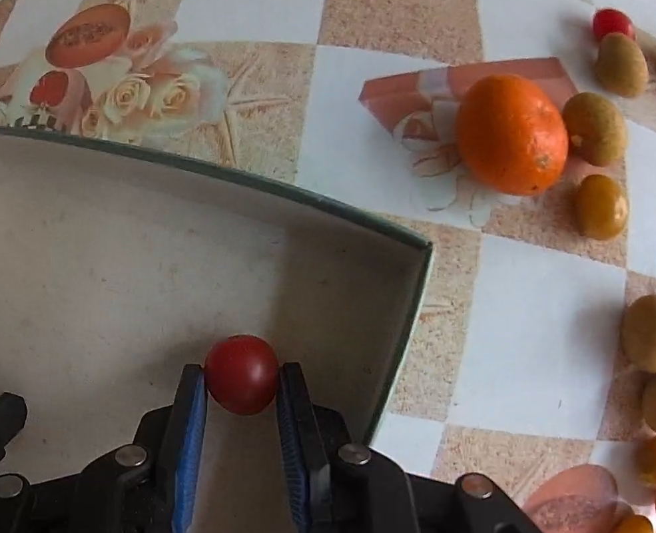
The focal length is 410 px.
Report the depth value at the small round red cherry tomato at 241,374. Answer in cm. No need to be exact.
11 centimeters
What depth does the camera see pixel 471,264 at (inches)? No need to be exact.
5 inches
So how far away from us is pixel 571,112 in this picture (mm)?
118 millimeters
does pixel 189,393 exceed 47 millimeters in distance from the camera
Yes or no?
yes
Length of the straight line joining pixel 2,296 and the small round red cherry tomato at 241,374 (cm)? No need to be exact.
12 centimeters
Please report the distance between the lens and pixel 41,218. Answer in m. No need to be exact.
0.14 meters
